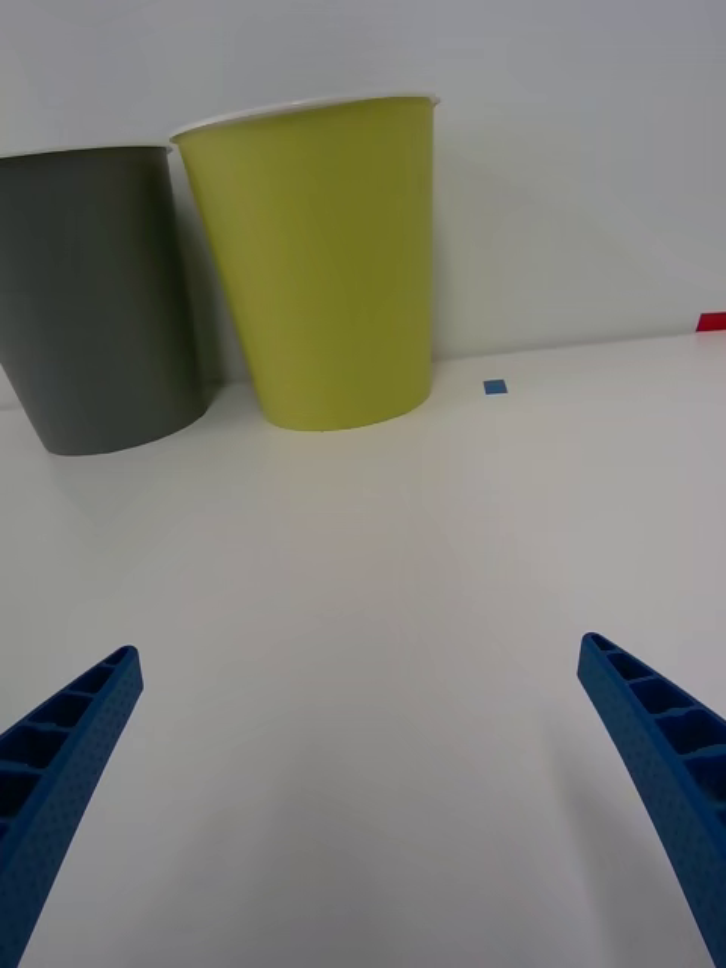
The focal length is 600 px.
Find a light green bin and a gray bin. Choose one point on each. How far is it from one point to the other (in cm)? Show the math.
Light green bin: at (325, 257), depth ≈ 42.0 cm
Gray bin: at (97, 303), depth ≈ 45.8 cm
Gap in the image plane ≈ 18.1 cm
Depth gap = 45.8 − 42.0 = 3.8 cm
Total distance = √(gap in the image plane² + depth gap²) = √(18.1² + 3.8²) = 18.5 cm
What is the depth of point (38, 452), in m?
0.54
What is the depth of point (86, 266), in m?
0.44
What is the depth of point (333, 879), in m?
0.17
